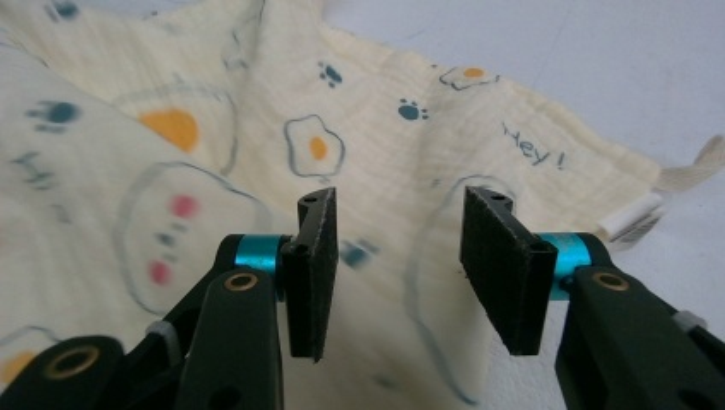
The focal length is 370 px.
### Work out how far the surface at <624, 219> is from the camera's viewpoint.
15.3 centimetres.

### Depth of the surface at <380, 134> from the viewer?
17.9 centimetres.

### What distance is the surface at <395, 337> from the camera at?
10.7 centimetres.

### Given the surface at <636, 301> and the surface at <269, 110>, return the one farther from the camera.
The surface at <269, 110>.

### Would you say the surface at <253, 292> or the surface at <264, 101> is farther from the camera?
The surface at <264, 101>.

